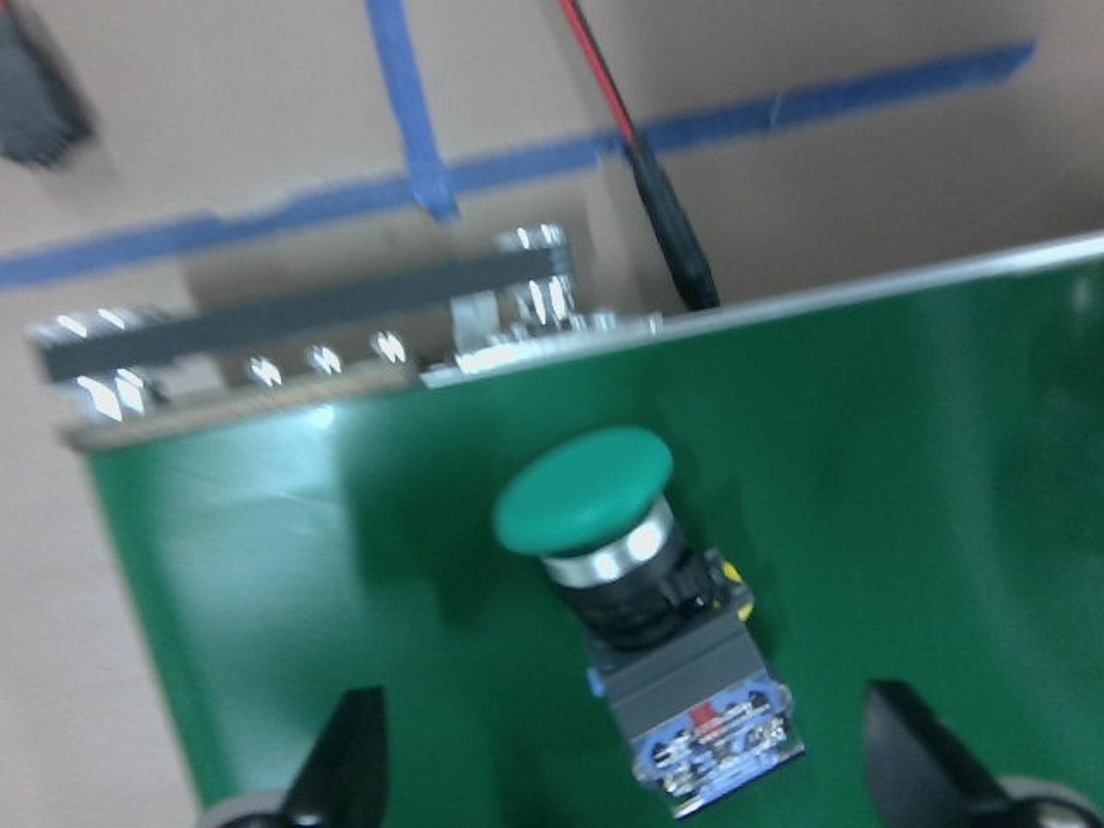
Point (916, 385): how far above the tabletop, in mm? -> around 76 millimeters
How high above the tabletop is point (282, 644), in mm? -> around 76 millimeters
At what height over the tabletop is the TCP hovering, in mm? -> around 103 millimeters
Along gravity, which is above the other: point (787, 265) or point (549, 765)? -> point (549, 765)
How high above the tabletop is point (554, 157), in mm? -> around 0 millimeters
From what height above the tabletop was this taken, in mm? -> around 248 millimeters
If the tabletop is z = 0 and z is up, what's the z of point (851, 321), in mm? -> around 76 millimeters
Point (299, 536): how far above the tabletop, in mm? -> around 75 millimeters
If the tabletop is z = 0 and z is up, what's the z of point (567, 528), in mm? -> around 83 millimeters
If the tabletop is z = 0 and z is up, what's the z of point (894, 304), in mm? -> around 76 millimeters
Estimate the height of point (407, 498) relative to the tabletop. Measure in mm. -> around 76 millimeters
